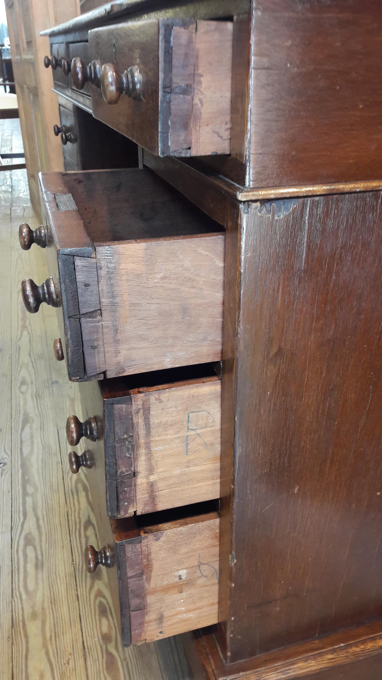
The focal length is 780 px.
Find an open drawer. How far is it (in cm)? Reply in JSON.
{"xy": [128, 273], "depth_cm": 88.2}
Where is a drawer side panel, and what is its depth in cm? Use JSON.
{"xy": [162, 303], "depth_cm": 90.9}
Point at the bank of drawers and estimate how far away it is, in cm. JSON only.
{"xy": [156, 396], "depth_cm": 94.8}
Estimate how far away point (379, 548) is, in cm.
111.6
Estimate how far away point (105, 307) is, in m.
0.89
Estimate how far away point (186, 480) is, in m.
1.02
